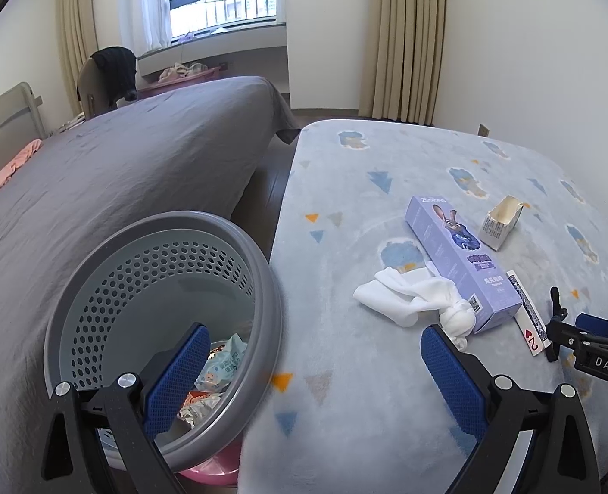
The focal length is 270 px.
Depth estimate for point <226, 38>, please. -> 1.58 metres.
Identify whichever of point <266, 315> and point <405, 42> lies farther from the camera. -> Point <405, 42>.
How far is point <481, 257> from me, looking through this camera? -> 0.20 metres.
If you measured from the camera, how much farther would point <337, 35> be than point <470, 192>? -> 1.06 metres.
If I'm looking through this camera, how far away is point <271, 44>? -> 1.61 metres.
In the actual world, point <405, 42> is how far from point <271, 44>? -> 1.02 metres.
